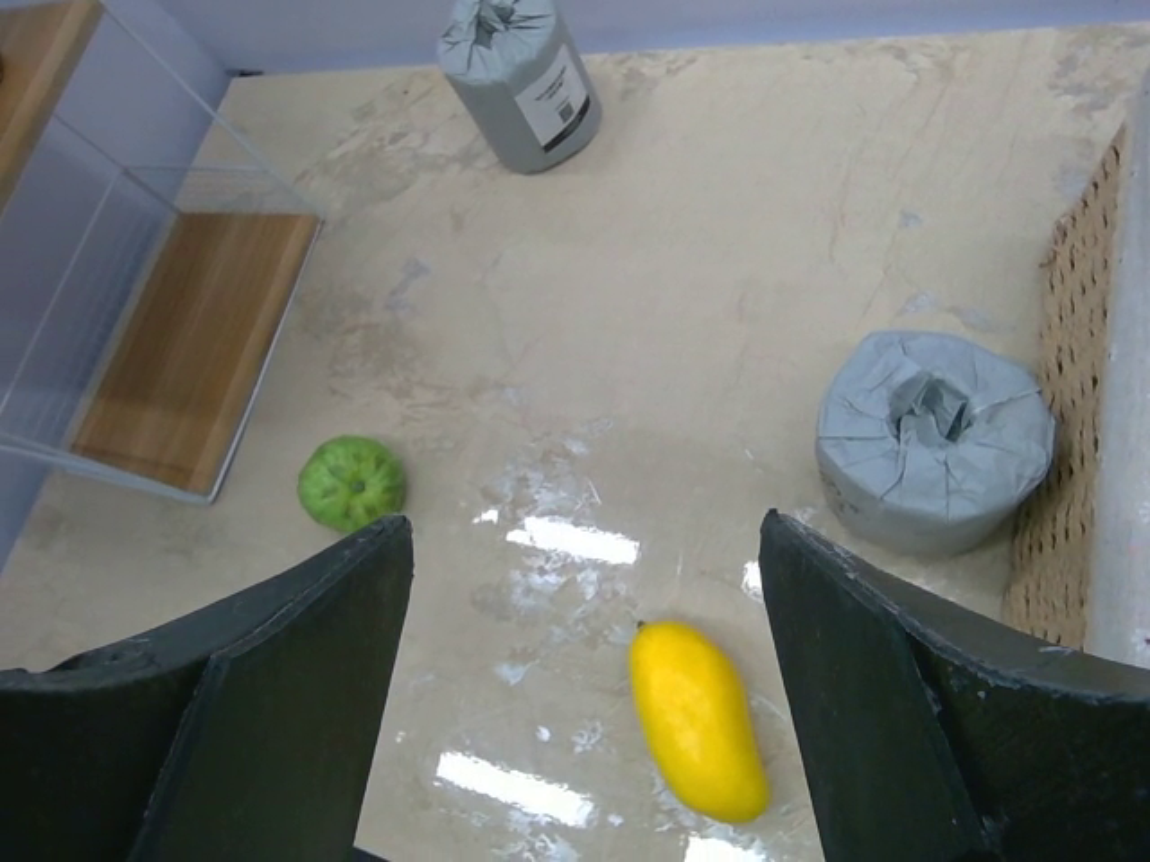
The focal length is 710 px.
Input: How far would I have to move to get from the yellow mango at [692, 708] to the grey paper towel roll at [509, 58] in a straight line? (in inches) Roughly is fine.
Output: 19 inches
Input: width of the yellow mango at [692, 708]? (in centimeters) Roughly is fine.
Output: 6 centimeters
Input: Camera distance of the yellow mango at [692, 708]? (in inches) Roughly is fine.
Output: 16 inches
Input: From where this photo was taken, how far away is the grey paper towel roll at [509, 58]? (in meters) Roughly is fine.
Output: 0.54 meters
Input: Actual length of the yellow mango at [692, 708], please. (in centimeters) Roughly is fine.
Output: 11 centimeters
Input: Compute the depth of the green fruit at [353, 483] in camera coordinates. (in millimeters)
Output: 516 millimeters
